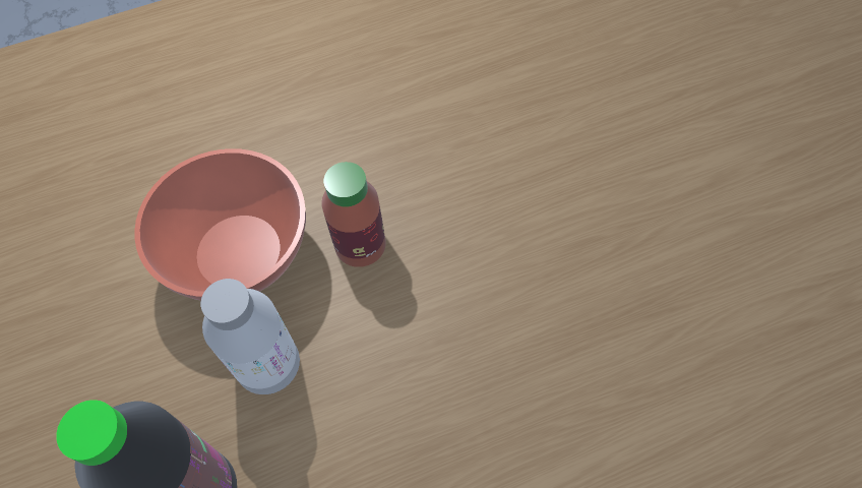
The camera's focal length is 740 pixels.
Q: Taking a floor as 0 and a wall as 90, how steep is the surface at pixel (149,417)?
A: Roughly 64 deg.
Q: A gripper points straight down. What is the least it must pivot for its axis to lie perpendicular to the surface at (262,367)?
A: Roughly 90 deg.
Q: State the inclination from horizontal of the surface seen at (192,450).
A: Roughly 90 deg.
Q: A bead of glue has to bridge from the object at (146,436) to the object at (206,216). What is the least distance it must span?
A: Roughly 93 mm.
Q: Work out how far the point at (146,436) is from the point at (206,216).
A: Roughly 251 mm.
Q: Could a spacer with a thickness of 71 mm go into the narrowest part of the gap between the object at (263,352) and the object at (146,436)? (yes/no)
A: No.
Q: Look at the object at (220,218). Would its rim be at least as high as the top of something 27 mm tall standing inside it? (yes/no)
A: Yes.
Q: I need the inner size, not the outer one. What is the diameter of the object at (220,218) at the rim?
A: Roughly 120 mm.
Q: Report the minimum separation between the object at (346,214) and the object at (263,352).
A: Roughly 76 mm.
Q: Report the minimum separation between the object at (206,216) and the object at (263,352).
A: Roughly 9 mm.
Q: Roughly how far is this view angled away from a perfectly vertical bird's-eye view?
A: Roughly 28 deg.
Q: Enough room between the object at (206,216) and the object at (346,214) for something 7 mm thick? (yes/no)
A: Yes.
